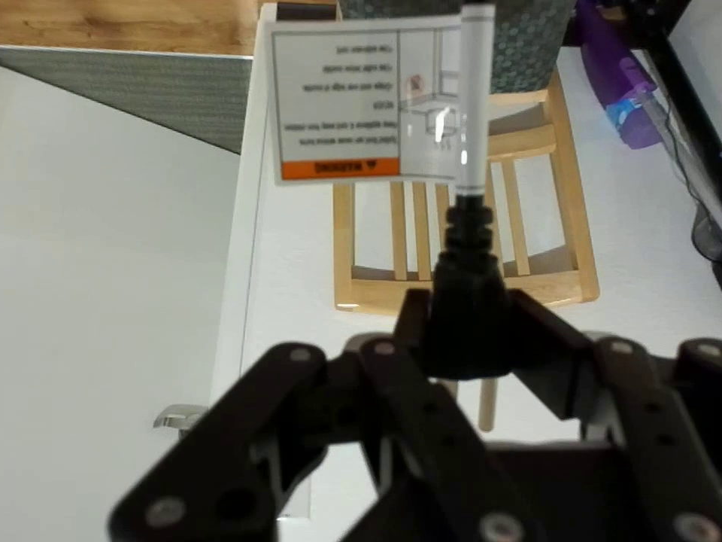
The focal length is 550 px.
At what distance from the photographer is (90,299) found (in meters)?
1.44

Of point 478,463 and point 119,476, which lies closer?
point 478,463

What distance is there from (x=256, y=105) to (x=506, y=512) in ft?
4.17

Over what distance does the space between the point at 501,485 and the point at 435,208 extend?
103.1 centimetres

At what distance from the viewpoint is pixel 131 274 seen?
1514 millimetres

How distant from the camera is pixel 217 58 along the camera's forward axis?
1.55 meters

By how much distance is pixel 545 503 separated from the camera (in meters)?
0.08

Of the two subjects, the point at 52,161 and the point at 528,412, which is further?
the point at 52,161

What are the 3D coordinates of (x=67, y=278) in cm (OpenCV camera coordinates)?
(-75.7, 1.8, 143.4)

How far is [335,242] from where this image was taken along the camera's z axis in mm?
1007

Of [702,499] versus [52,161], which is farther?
[52,161]

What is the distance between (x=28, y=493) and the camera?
1212 mm

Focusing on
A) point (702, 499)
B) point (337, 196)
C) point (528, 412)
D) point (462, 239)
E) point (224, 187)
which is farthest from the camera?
point (224, 187)

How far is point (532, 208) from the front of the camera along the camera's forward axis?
1096mm

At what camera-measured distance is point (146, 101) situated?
1.72 m

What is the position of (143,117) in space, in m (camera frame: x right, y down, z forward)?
(-0.694, -0.489, 1.772)

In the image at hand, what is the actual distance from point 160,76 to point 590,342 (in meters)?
1.73

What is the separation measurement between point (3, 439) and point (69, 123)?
0.91m

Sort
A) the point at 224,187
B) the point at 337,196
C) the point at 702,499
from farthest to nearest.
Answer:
the point at 224,187, the point at 337,196, the point at 702,499

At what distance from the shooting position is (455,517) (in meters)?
0.07

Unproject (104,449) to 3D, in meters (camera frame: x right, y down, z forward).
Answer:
(-0.603, 0.420, 1.305)

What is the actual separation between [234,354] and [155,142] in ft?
3.49

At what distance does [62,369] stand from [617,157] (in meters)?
1.38
